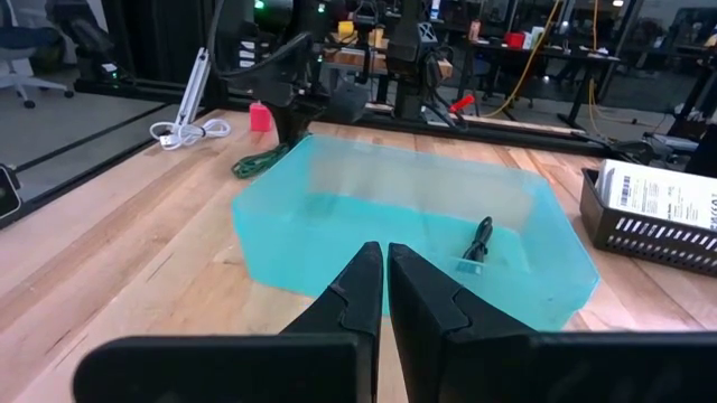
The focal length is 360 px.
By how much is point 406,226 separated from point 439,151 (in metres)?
0.251

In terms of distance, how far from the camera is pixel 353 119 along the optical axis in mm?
470

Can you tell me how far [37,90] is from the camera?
3423 mm

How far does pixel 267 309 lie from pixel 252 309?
10mm

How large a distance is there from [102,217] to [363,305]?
36.7 centimetres

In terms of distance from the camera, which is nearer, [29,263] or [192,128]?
[29,263]

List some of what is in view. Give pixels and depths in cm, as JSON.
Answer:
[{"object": "table", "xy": [168, 246], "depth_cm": 31.7}]

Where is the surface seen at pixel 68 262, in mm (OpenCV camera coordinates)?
(-228, 50, 286)

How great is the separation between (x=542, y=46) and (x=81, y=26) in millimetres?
3861

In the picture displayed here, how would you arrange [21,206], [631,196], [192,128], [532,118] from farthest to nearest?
[532,118], [192,128], [631,196], [21,206]

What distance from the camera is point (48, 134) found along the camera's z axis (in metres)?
2.510

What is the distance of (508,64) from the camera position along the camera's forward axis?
3614mm

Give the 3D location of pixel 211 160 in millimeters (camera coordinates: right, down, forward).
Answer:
(-192, -51, 481)

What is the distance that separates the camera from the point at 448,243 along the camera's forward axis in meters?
0.364

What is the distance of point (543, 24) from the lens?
3529mm

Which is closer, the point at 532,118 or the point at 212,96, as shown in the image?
the point at 212,96

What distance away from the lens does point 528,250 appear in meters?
0.353

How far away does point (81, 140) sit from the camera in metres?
2.484
